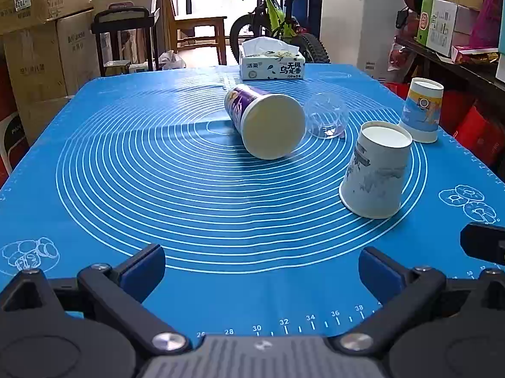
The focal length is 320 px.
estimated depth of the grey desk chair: no grey desk chair visible
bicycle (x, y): (x=268, y=9)
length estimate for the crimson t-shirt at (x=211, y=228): no crimson t-shirt in this image
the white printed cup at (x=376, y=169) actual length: 97 millimeters
